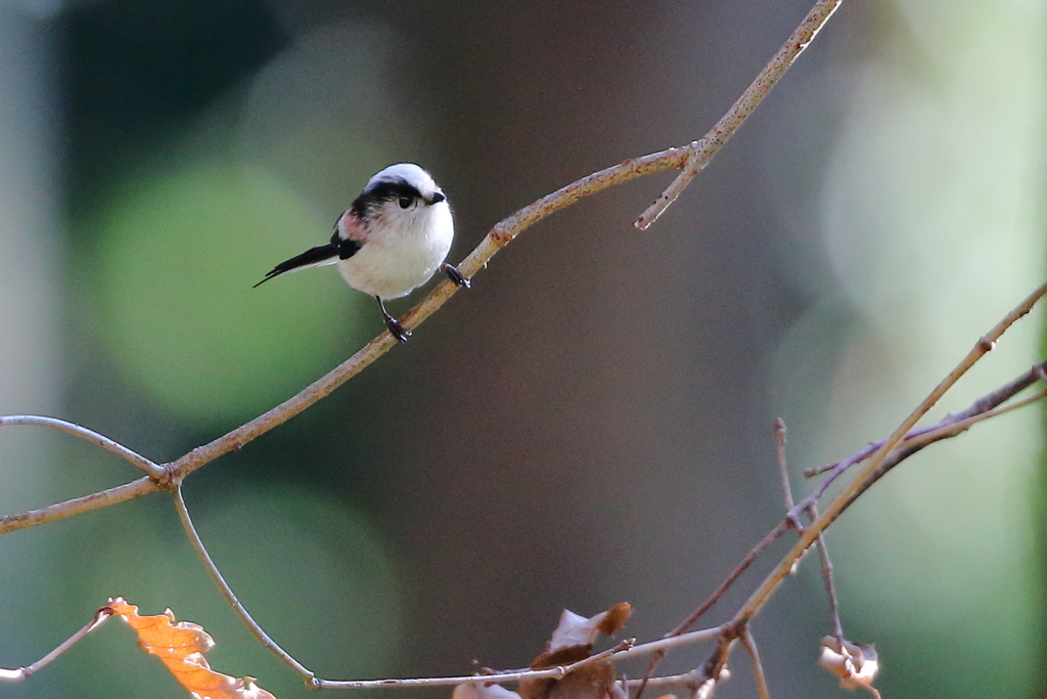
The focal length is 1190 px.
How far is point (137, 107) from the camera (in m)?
0.690
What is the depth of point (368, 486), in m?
0.587
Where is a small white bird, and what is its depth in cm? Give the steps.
Position in the image: (389, 241)
Edge pixels: (257, 285), (445, 195)
Size in pixels = √((445 − 257)² + (285 − 195)²) = 208 px
Actual size ≈ 8.3 cm
Depth = focal length × actual size ÷ size in pixels = 1190 × 8.3 ÷ 208 = 47.5 cm
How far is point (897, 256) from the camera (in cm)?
63.4
